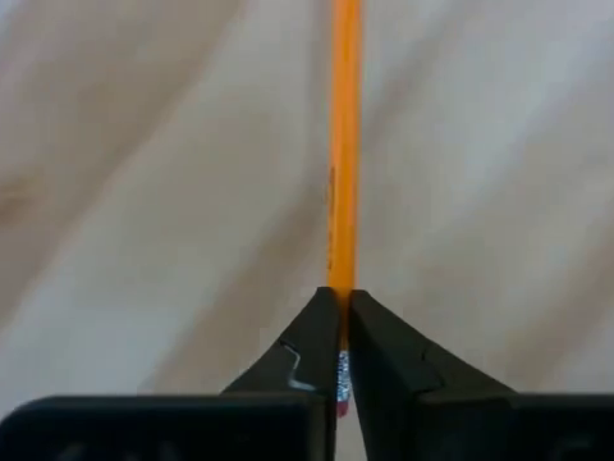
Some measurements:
Query: Let me know the depth of the surface at (389, 419). Roughly is fine.
Result: 7 centimetres
Query: For this image, determine the depth of the surface at (528, 261). Roughly is fine.
Result: 14 centimetres
Query: What depth would a depth sensor at the camera report for the surface at (496, 238)? Roughly is fine.
Result: 14 centimetres
Query: Estimate the distance between the camera and the surface at (513, 223). Roughly is fine.
Result: 14 centimetres
